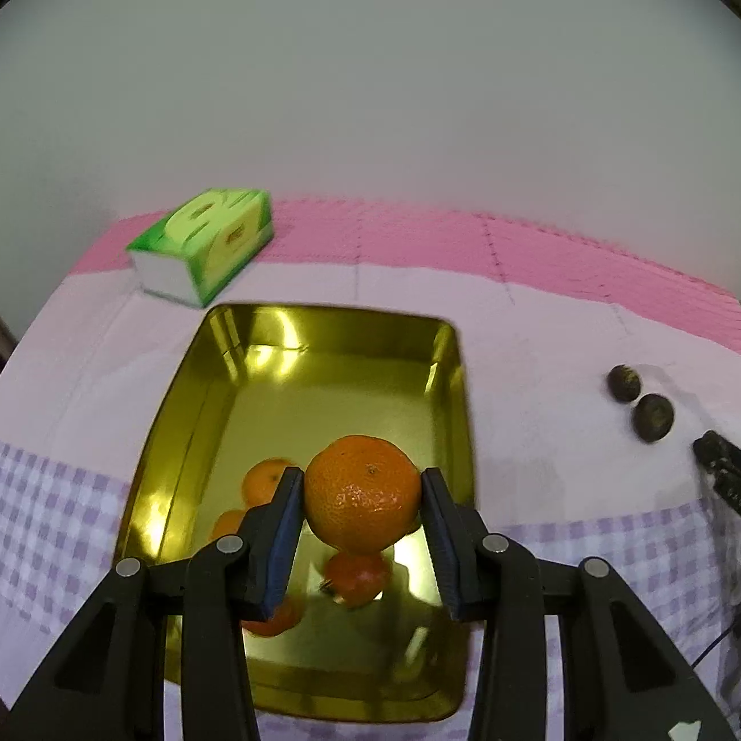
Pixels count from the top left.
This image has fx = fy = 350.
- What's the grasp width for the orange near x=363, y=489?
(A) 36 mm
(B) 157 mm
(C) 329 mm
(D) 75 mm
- A
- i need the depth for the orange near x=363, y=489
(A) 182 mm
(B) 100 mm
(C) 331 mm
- B
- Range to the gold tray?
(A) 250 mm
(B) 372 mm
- A
